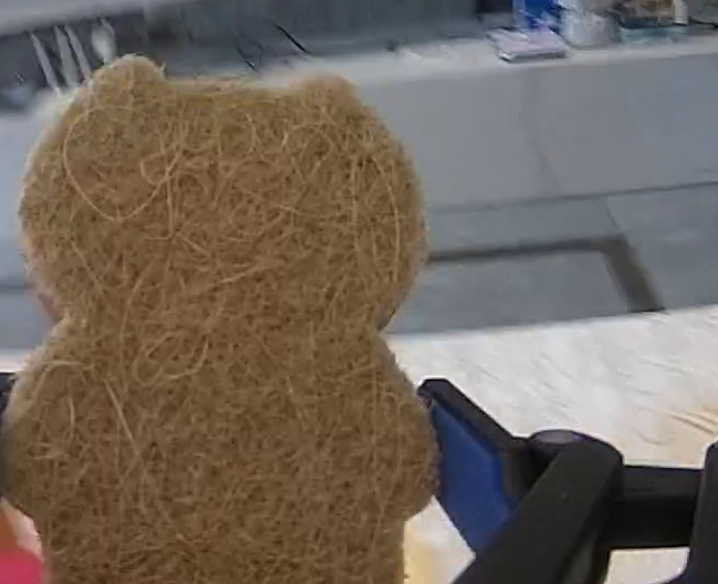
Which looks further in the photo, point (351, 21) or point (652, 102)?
point (351, 21)

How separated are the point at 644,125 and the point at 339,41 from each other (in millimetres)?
722

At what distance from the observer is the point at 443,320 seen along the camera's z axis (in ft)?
4.665

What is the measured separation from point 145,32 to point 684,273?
1.311 meters

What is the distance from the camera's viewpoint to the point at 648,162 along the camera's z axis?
171.0cm

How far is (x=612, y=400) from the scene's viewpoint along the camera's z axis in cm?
53.7

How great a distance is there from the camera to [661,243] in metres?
1.546

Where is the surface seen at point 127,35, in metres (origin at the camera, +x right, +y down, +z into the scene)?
(-0.541, -0.603, 1.842)

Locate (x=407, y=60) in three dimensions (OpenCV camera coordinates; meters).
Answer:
(0.111, -0.497, 1.752)

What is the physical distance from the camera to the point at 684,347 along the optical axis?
573 millimetres

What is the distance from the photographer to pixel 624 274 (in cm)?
147.3

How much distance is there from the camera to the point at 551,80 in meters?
1.641

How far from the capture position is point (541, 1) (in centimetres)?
176.4

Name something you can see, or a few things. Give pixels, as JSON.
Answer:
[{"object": "bear-shaped fibre scrubber", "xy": [226, 314]}]

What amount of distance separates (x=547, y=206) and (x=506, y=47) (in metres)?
0.354

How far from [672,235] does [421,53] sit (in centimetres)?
67.3
